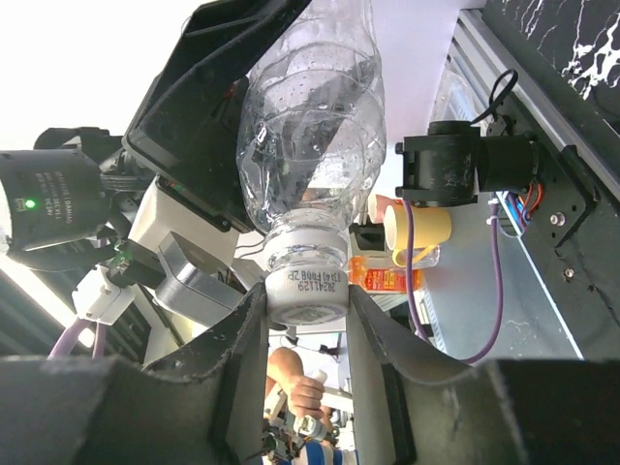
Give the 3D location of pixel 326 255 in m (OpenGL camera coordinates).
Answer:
(0.005, -0.007, -0.134)

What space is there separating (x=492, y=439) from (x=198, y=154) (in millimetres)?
180

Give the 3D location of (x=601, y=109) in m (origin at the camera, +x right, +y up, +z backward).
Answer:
(0.256, 0.113, -0.334)

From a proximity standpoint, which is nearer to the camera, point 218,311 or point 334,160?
point 334,160

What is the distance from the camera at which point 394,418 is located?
7.3 cm

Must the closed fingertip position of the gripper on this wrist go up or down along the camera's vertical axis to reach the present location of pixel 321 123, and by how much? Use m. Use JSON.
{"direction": "up", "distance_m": 0.064}

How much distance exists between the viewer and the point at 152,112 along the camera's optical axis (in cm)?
16.0

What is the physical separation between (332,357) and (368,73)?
306.1 cm

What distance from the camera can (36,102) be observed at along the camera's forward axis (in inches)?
26.36

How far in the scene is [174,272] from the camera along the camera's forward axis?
16.1 centimetres

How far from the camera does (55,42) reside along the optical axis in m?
0.594

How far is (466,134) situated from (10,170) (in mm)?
375

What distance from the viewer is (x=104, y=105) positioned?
2.234 ft

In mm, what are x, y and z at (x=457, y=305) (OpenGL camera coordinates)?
(251, -121, -661)

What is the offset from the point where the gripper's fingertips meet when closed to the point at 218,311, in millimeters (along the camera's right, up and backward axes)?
(-41, -14, -22)

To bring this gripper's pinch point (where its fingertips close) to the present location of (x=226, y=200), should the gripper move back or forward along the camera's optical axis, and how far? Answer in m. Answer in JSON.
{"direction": "forward", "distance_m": 0.054}

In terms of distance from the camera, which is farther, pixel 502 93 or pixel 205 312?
pixel 502 93

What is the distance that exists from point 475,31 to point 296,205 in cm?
55.3

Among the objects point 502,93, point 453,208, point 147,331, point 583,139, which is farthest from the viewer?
point 147,331

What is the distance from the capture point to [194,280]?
0.524ft

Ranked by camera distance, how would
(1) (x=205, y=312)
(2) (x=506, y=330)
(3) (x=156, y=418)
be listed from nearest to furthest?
1. (3) (x=156, y=418)
2. (1) (x=205, y=312)
3. (2) (x=506, y=330)

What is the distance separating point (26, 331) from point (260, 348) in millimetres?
3341

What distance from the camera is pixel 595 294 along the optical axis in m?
0.344

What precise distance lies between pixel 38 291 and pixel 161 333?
162.3 centimetres

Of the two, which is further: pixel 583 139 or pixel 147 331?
pixel 147 331

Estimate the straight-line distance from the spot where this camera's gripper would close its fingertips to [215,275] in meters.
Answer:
0.047

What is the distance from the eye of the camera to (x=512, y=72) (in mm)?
459
